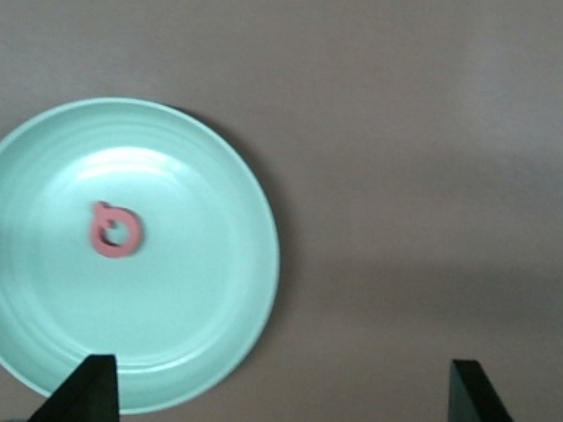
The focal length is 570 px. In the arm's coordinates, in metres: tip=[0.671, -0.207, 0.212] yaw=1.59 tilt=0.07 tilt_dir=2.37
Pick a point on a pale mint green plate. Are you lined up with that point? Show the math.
Pale mint green plate: at (178, 306)
Going straight down, the gripper lands at: (289, 254)
Offset right in the picture: about -0.075 m
Offset up in the picture: about -0.032 m
Picture right, in the arm's axes = (cos(yaw), sin(yaw)) = (cos(1.59), sin(1.59)) = (-0.019, 1.000)
Picture up, in the arm's axes = (-sin(yaw), cos(yaw)) = (-1.000, -0.019)
Move = offset right * picture right + offset up * picture up = -0.075 * (-0.019, 1.000) + (-0.032) * (-1.000, -0.019) = (0.033, -0.074) m
New position = tip + move = (0.671, -0.207) + (0.033, -0.074) = (0.704, -0.281) m
Length of the move = sqrt(0.033^2 + (-0.074)^2) = 0.081 m
Lined up (within 0.02 m)? 0.081 >= 0.02, so no
